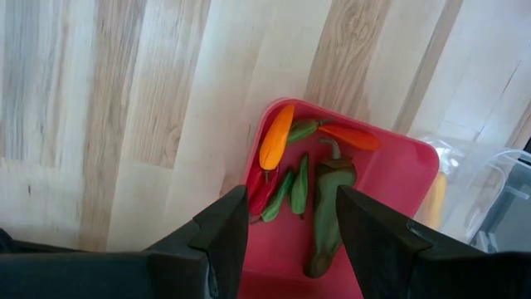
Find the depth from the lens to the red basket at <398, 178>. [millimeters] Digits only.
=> 210
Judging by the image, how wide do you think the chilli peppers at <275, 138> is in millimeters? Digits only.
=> 17
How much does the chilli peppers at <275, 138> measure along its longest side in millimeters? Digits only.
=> 54
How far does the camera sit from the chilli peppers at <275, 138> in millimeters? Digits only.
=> 207
